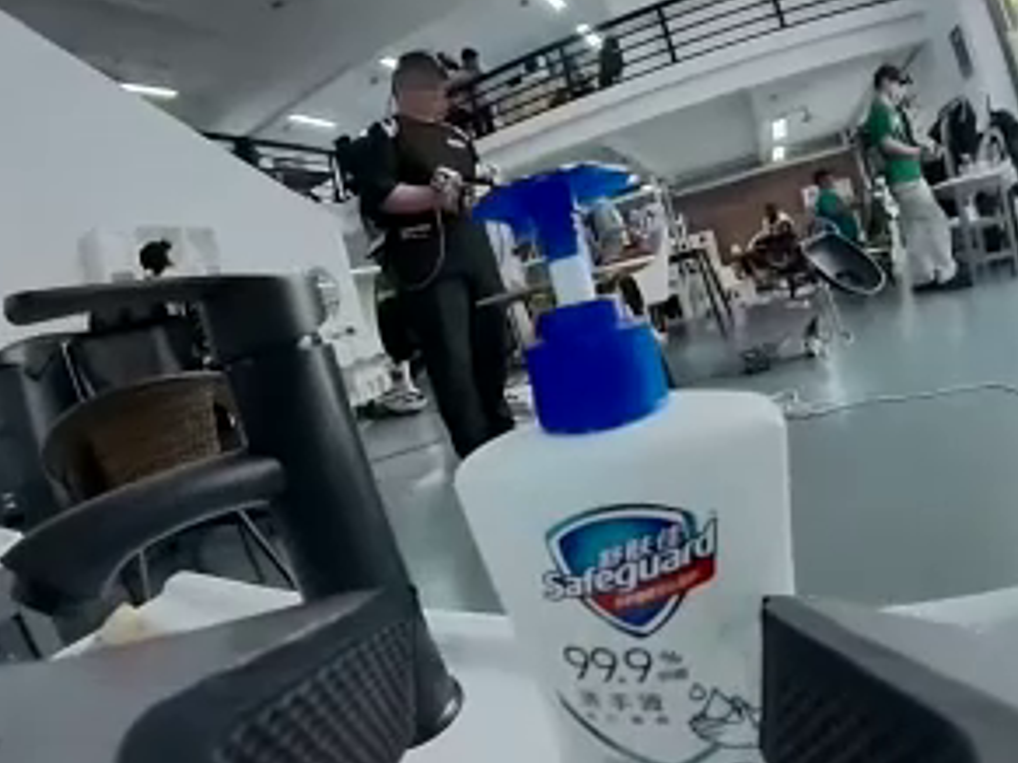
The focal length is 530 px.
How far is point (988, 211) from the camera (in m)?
3.261
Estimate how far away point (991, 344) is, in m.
1.854
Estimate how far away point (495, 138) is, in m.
5.911
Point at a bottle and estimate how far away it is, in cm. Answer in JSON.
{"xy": [634, 530], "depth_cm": 10.0}
